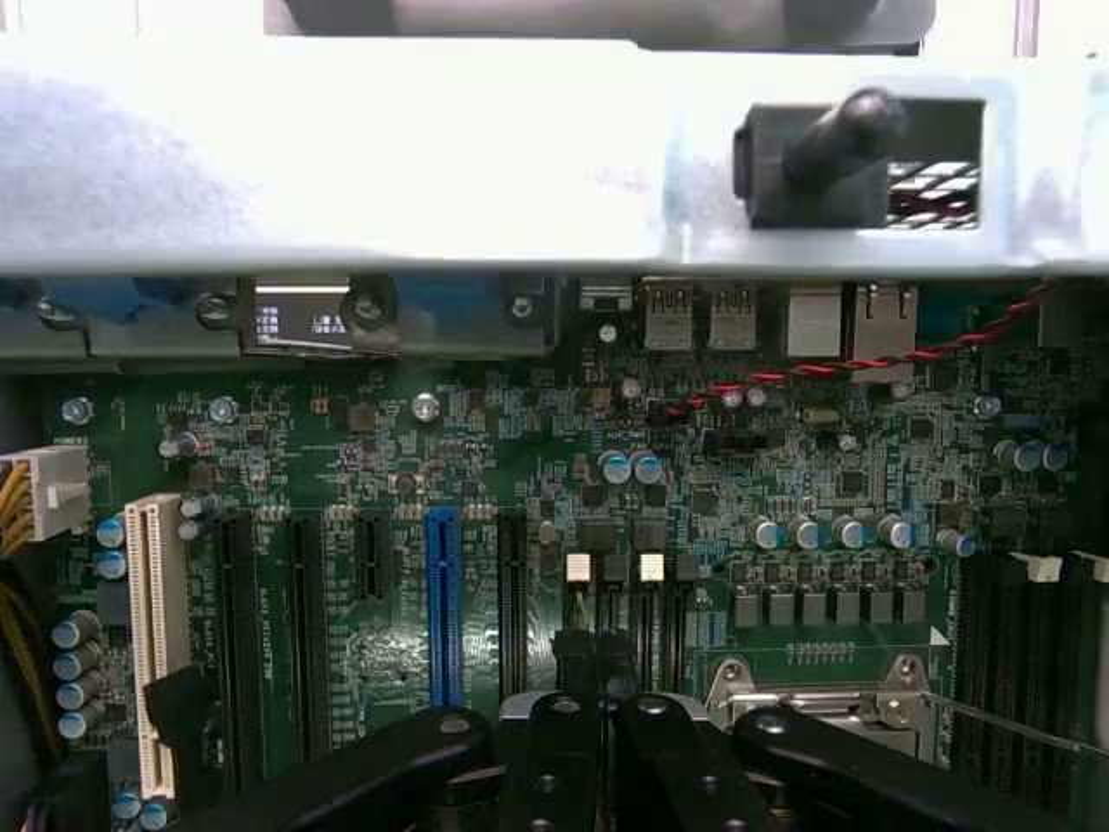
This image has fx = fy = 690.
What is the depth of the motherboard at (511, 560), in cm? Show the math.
Real span ≈ 30.2 cm
Edges: (60, 593), (1050, 522)
Span in the image = √((1050 - 60)² + (593 - 522)²) = 993 px
Distance from the camera = focal length × real span / span in the image = 690 × 30.2 / 993 = 21.0 cm
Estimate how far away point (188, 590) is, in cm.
20.1
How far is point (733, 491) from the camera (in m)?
0.208
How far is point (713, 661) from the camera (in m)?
0.211
